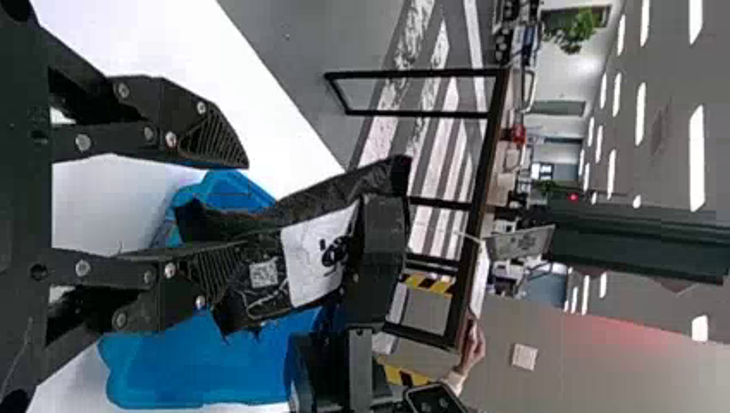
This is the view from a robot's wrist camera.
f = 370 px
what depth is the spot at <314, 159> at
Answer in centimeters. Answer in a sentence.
The distance from the camera to the spot at <314, 159> is 66.6 centimeters.
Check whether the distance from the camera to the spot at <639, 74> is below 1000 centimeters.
Yes
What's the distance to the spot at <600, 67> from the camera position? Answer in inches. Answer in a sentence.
The range from the camera to the spot at <600, 67> is 329.6 inches.
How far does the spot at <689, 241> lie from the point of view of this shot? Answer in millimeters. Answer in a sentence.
From where the picture was taken, the spot at <689, 241> is about 1516 millimeters away.
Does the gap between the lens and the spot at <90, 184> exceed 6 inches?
Yes
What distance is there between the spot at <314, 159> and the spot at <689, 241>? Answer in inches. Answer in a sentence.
In the real scene, the spot at <314, 159> and the spot at <689, 241> are separated by 65.9 inches, point to point.
